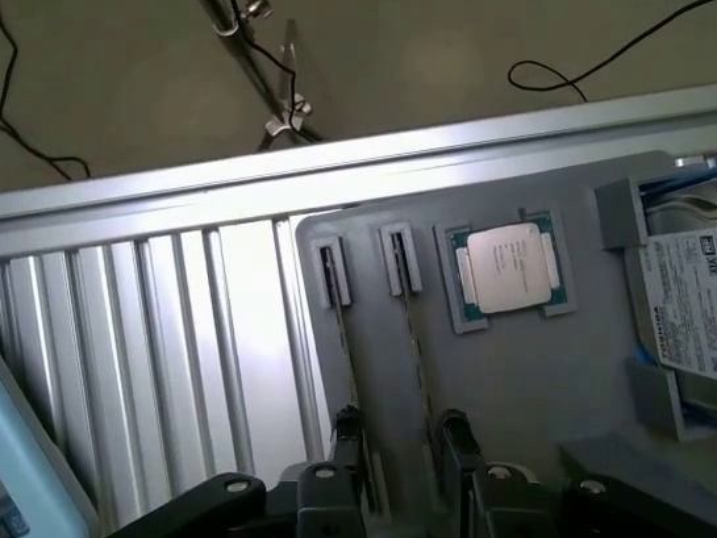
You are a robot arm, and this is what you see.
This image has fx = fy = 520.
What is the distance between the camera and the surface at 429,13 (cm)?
It's about 118 centimeters away.
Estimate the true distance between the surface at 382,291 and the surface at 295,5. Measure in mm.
Roughly 1107 millimeters.
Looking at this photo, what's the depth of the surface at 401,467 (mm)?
It's 272 millimeters away.
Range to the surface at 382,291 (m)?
I'd estimate 0.28 meters.
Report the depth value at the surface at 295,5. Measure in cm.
The surface at 295,5 sits about 118 centimeters away.
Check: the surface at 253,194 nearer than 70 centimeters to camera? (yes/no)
yes
